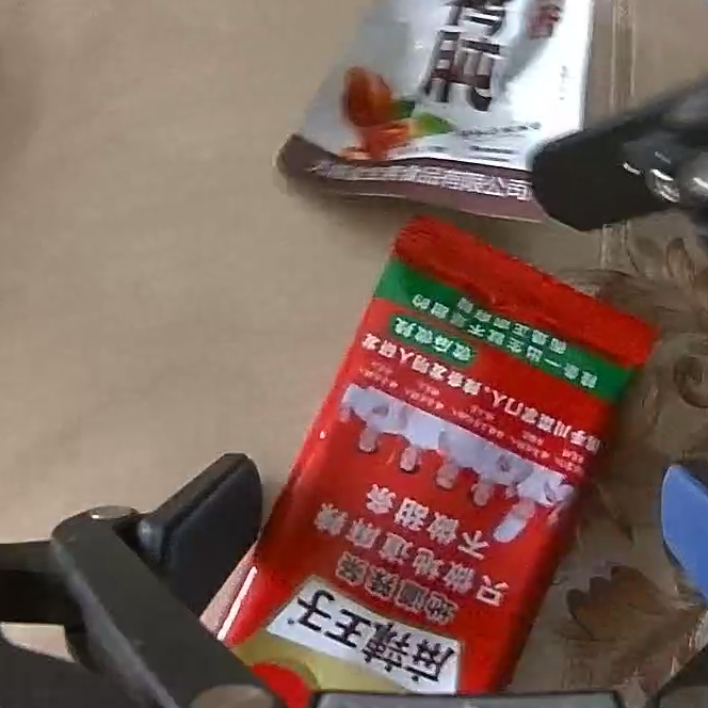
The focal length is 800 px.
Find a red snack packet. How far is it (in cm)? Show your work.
Position in the image: (413, 540)
Edges: (306, 438), (560, 552)
Size in pixels = sqrt((560 - 306)^2 + (552 - 438)^2) = 278 px
Physical size ≈ 5.1 cm
Depth = focal length * physical size / size in pixels = 800 * 5.1 / 278 = 14.7 cm
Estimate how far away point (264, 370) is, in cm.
15.9
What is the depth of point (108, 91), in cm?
17.2
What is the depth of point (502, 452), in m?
0.14
